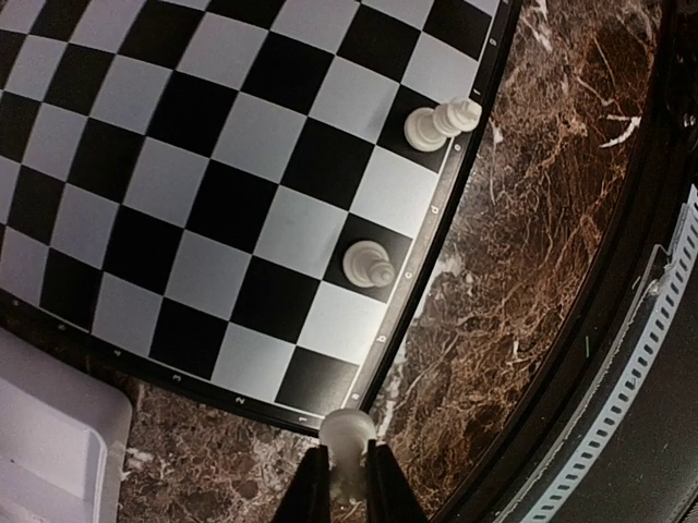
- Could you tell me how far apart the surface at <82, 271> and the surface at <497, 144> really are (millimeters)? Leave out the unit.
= 217
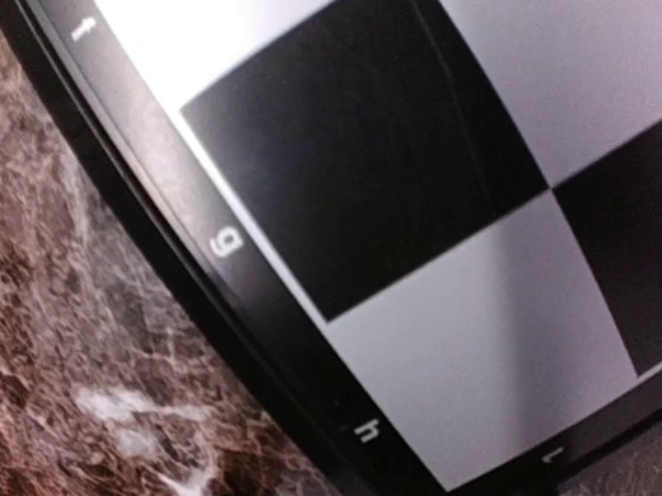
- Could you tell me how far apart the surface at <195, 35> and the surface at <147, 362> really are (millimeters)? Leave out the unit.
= 56
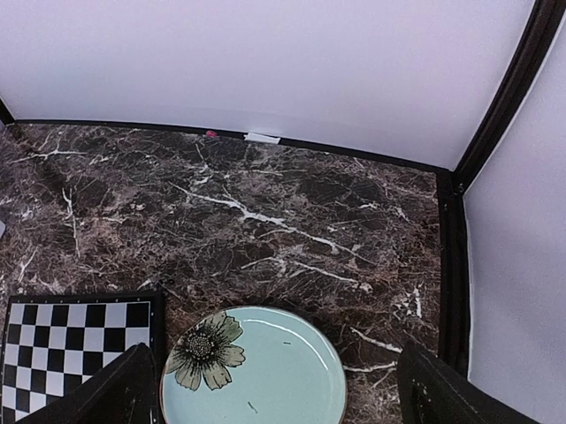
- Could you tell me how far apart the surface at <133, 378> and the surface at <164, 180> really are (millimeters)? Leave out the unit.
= 419
